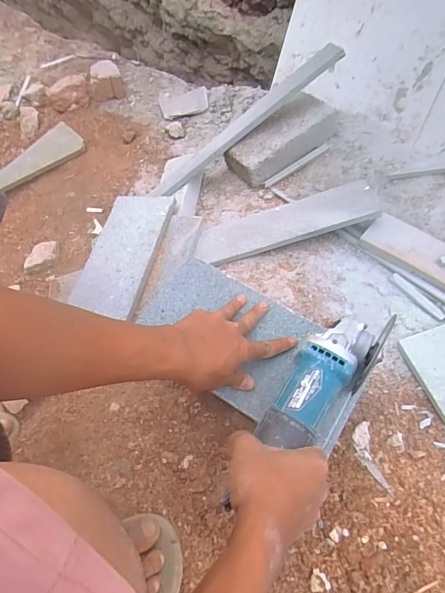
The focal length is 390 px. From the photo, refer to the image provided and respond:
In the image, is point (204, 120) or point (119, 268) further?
point (204, 120)

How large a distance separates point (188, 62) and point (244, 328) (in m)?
1.733

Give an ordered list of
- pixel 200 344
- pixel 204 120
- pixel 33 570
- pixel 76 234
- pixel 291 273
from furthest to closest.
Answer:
pixel 204 120
pixel 76 234
pixel 291 273
pixel 200 344
pixel 33 570

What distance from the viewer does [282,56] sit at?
4.330ft

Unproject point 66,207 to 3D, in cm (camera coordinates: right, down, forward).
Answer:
(-34.9, -20.0, 87.6)

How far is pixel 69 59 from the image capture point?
1.196 meters

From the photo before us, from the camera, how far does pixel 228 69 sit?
172.0 centimetres

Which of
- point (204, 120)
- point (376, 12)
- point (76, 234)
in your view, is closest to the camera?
point (76, 234)

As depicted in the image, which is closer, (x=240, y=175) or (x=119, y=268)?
(x=119, y=268)

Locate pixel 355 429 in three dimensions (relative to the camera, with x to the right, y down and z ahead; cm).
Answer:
(17.5, 17.4, 51.2)

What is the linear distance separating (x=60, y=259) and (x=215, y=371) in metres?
0.513

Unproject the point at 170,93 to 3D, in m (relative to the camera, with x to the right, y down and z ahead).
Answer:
(-0.135, -0.526, 1.013)

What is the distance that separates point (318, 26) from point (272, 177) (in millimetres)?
840

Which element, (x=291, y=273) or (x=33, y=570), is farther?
(x=291, y=273)

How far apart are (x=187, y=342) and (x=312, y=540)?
280 mm

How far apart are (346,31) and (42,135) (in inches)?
38.31

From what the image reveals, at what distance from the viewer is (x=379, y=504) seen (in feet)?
1.518

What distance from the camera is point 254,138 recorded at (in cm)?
74.8

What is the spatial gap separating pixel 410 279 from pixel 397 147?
11.52 inches

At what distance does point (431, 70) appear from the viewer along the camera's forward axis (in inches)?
45.83

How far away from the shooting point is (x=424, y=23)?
1134 mm

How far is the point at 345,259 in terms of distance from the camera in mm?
652

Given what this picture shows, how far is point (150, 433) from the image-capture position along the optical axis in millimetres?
528
